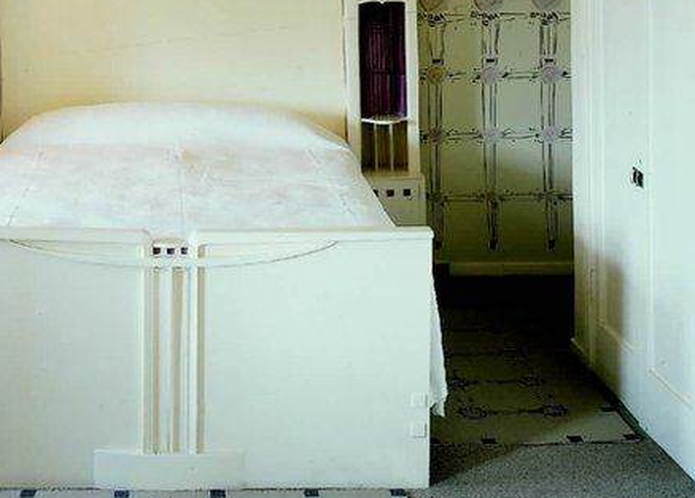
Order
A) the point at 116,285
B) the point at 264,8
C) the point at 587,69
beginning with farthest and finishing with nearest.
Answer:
the point at 264,8 > the point at 587,69 > the point at 116,285

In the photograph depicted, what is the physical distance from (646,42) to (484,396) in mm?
1233

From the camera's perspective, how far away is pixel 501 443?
3827 mm

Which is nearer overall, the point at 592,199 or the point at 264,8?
the point at 592,199

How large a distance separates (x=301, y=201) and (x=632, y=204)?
1017 mm

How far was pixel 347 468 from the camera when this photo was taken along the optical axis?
343cm

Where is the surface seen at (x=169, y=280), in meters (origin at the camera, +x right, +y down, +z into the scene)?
(-0.47, 0.08, 3.30)

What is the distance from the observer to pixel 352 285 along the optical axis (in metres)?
3.37

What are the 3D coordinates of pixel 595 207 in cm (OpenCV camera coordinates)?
(82, -14, 433)

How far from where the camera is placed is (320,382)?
339cm

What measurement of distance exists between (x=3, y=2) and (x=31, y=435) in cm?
236

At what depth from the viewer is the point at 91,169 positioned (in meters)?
4.19

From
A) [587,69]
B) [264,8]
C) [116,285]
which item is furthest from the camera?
[264,8]

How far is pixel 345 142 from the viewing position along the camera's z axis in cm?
514

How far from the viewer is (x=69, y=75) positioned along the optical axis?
5099 millimetres

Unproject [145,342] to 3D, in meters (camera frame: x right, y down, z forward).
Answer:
(-0.53, 0.25, 3.31)

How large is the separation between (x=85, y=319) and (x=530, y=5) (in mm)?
2990

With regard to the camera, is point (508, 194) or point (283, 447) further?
point (508, 194)

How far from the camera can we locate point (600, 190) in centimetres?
429

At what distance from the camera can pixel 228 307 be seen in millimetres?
3339

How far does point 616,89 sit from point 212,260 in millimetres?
1535

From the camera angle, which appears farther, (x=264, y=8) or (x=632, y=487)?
(x=264, y=8)

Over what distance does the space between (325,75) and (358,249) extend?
2.00 m
